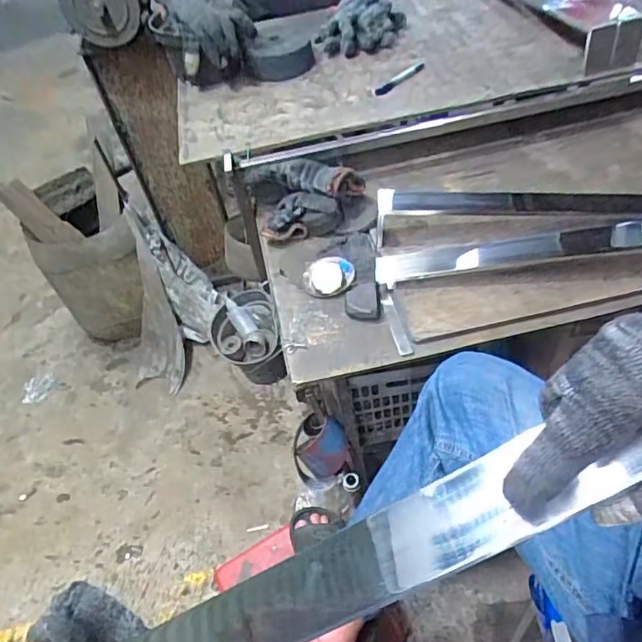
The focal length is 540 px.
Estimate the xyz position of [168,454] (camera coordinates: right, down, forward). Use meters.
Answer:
(-0.404, 0.359, 1.444)

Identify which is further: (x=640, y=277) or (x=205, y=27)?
(x=205, y=27)

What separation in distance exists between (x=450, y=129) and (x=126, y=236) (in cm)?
93.0

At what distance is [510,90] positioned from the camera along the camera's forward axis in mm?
995

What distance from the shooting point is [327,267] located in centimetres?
88.2

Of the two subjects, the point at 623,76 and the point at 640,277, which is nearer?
the point at 640,277

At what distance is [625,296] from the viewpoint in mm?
784

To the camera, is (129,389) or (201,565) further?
(129,389)

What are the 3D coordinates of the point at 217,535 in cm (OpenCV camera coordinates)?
(-24.8, 51.5, 127.3)

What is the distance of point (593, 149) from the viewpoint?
1.017m

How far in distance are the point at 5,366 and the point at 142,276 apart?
0.600 m

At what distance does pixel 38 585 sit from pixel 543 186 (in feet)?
4.560

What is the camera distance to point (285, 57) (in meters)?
1.116

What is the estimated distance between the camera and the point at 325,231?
3.130 ft

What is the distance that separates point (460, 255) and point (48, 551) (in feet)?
3.936

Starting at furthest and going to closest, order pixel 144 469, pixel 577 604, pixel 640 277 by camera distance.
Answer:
pixel 144 469 > pixel 640 277 > pixel 577 604

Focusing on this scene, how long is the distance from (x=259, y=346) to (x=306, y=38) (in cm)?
67.9

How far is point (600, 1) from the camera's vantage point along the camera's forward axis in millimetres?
1235

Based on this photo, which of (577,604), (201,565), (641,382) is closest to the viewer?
(641,382)

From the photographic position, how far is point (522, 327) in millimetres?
773

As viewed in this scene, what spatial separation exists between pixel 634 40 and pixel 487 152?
12.34 inches

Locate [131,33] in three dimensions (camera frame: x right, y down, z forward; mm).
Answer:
(-419, -634, 1307)

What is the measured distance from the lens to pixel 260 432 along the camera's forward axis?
1.455m
